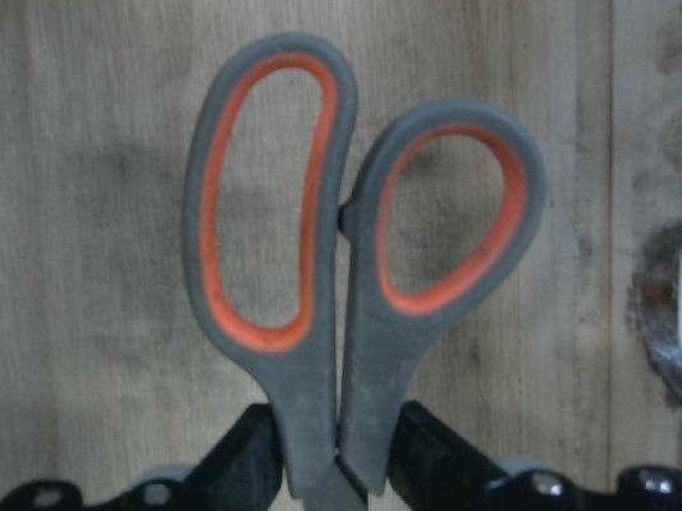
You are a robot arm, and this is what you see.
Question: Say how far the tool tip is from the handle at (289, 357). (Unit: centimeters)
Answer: 4.1 centimeters

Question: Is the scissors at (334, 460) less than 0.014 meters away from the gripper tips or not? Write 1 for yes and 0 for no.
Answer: 0

